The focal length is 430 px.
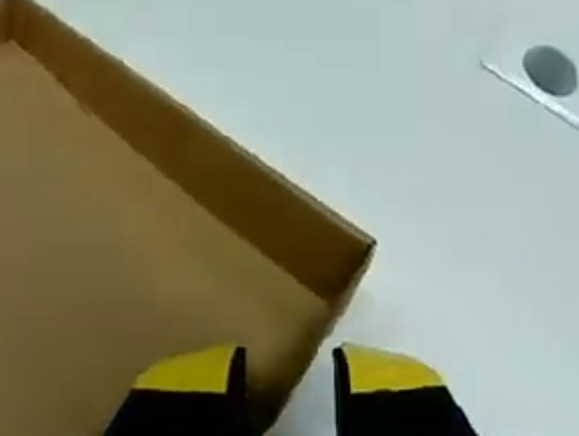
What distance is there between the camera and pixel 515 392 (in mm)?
167

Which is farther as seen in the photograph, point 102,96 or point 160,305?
point 102,96

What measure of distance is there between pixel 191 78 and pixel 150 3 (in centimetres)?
8.8

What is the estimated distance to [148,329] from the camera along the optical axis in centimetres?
15.9

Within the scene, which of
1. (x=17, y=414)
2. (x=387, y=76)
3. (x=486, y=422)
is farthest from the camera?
(x=387, y=76)

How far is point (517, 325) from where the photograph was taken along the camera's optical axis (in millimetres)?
178

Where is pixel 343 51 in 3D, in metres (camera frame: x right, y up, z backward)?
(0.032, 0.098, -0.239)

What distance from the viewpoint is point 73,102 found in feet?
0.728

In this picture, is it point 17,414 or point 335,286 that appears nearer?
point 17,414

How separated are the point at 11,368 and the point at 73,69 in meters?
0.166

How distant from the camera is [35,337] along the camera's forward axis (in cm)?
14.4

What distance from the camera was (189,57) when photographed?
0.812 ft

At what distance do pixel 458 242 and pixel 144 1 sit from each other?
0.872ft

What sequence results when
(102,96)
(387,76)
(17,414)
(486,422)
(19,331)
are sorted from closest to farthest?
1. (17,414)
2. (19,331)
3. (486,422)
4. (102,96)
5. (387,76)

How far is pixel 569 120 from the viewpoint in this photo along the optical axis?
0.209m

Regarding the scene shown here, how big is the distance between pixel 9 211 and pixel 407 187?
0.196m

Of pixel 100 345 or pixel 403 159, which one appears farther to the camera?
pixel 403 159

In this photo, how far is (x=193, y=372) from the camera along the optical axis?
9.6cm

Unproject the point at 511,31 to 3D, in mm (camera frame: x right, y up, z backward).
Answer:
(148, 119, -235)

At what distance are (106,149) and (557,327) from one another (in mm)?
246

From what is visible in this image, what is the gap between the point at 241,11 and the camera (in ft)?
0.845

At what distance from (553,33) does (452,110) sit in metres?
0.113

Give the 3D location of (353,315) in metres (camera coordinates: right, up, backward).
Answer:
(0.029, -0.044, -0.188)
